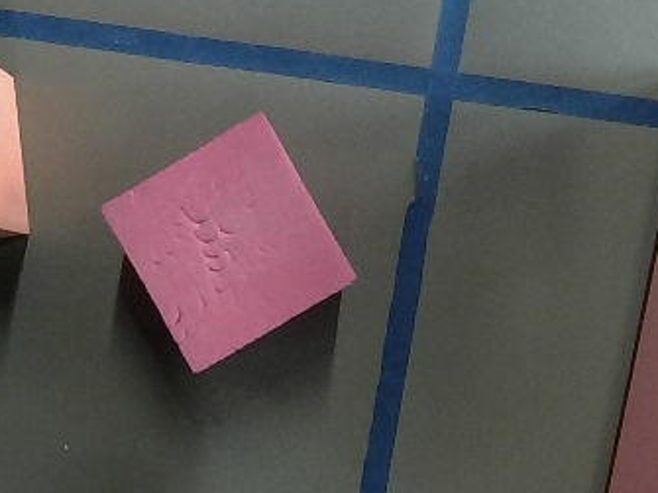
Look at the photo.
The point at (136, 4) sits 34 cm from the camera.
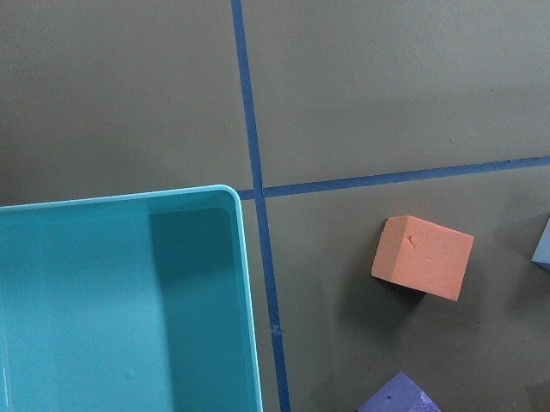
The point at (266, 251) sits 40 cm from the camera.
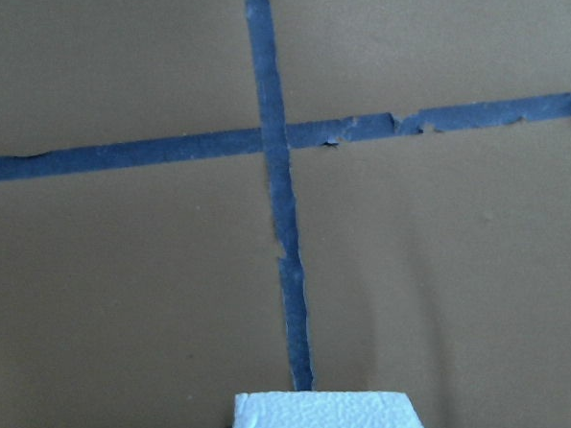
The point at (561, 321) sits 18 cm from the camera.
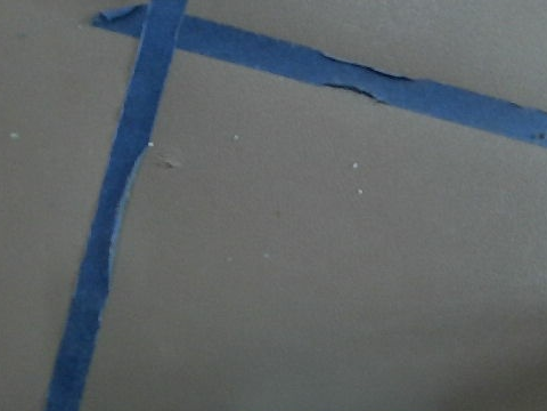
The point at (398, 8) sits 15 cm from the camera.
